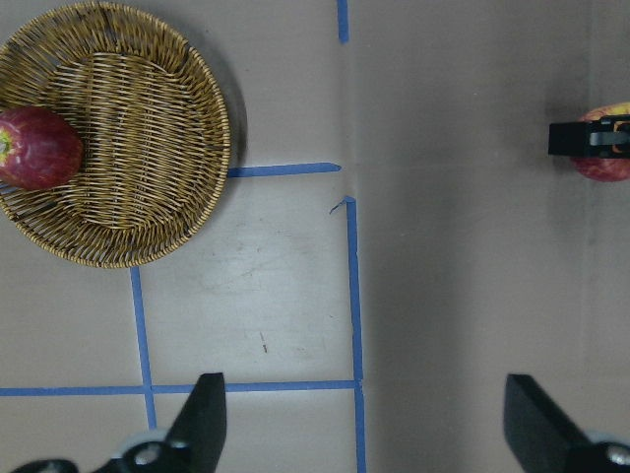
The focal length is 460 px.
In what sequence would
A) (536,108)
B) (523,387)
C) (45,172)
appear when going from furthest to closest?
(536,108), (45,172), (523,387)

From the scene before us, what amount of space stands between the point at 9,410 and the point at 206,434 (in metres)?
0.532

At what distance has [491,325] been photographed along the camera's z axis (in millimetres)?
480

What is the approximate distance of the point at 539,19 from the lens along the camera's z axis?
0.438 metres

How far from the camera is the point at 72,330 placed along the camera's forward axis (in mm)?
502

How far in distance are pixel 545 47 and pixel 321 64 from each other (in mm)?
219

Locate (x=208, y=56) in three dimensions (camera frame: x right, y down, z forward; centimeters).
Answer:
(-11.1, -17.9, 45.5)

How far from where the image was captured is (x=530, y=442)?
0.127 metres

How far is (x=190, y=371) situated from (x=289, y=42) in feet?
1.192

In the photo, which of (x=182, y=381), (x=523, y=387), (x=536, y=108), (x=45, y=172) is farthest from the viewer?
(x=182, y=381)

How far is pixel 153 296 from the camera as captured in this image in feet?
1.615

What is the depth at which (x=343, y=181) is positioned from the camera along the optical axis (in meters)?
0.466

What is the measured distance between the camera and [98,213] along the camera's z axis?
0.476 meters

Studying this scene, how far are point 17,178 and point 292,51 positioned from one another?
11.16 inches

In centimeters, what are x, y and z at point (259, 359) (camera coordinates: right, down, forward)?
(-6.6, 13.5, 49.7)

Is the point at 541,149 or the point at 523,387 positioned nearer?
the point at 523,387

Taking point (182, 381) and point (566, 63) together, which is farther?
point (182, 381)

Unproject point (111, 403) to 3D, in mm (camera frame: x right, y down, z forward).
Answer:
(-234, 189, 512)

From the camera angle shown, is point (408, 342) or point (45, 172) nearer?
point (45, 172)

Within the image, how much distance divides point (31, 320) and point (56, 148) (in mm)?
209

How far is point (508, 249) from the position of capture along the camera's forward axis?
468mm

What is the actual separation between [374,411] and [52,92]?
1.546 ft

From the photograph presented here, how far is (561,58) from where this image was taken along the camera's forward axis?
17.41 inches
